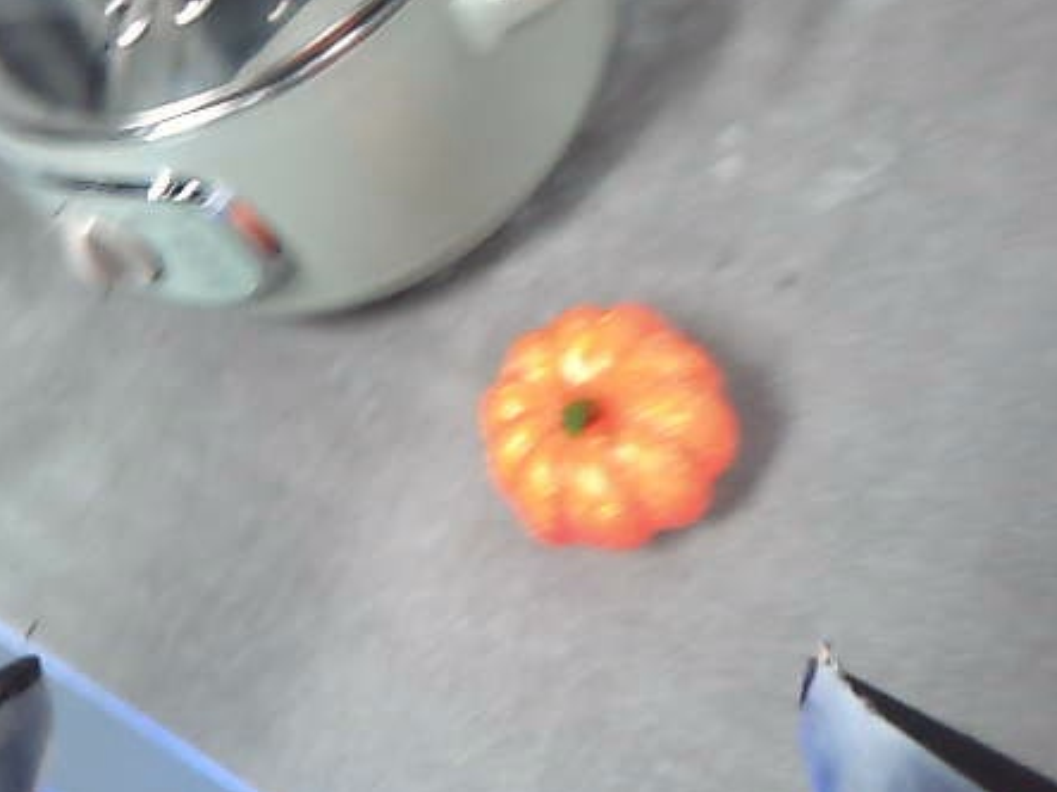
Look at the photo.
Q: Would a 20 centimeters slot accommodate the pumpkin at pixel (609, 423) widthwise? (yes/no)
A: yes
